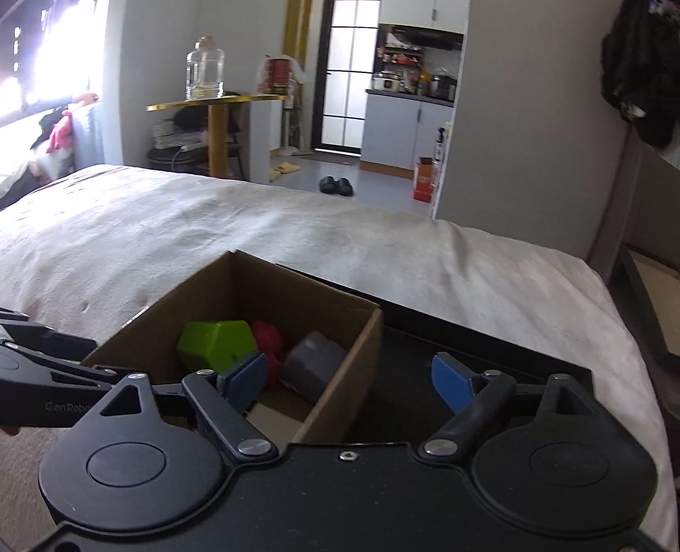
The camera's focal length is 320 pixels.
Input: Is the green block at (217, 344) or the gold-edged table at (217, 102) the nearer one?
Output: The green block.
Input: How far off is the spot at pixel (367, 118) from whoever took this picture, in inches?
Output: 98.0 in.
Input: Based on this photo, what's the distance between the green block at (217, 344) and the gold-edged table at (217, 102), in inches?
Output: 34.2 in.
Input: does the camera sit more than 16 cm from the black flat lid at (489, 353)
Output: Yep.
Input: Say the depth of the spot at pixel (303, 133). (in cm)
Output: 306.2 cm.
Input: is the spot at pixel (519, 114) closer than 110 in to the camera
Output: Yep.
